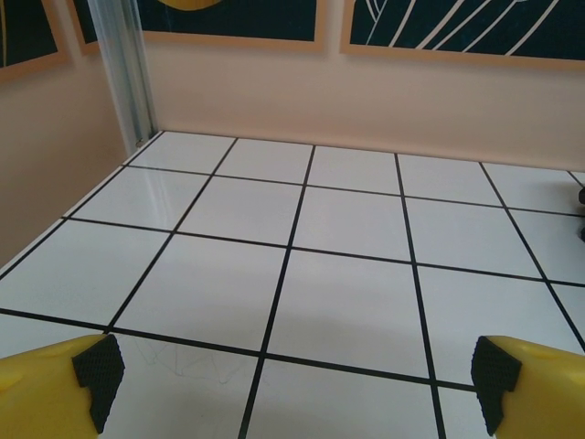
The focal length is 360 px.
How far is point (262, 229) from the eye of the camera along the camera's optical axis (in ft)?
1.03

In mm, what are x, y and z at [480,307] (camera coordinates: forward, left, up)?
(251, -133, -60)

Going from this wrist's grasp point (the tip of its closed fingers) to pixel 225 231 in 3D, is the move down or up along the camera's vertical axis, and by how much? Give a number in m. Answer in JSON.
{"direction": "up", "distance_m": 0.025}

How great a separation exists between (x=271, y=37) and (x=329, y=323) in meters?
0.35

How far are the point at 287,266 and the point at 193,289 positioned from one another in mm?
71

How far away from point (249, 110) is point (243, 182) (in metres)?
0.15

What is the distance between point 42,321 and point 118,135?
297 millimetres

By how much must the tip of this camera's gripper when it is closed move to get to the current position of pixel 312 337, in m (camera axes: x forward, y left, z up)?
(0.134, -0.012, -0.039)

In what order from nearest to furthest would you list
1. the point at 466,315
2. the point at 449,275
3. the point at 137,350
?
the point at 137,350 < the point at 466,315 < the point at 449,275

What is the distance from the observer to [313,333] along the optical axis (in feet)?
0.76

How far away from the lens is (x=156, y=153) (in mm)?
425

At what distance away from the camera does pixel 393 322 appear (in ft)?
0.78

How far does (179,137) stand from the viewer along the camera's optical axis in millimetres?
462

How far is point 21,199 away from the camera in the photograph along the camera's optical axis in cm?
32.2

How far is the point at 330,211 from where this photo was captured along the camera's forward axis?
340mm

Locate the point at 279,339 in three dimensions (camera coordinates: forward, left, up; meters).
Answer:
(0.226, 0.007, -0.074)

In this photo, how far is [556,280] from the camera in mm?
275

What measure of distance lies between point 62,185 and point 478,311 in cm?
39.4

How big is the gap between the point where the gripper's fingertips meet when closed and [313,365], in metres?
0.13

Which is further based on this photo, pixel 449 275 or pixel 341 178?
pixel 341 178

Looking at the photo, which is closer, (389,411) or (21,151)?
(389,411)

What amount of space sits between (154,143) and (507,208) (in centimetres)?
40.4

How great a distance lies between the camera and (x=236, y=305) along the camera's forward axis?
247 millimetres

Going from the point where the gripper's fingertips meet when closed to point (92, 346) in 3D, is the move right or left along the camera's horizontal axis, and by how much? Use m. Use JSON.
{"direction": "left", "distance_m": 0.047}

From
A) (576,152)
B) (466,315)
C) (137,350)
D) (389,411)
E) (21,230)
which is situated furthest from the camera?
(576,152)

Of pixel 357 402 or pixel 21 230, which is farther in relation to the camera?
pixel 21 230

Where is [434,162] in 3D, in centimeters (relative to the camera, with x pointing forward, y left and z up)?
(42.8, -17.1, 7.0)
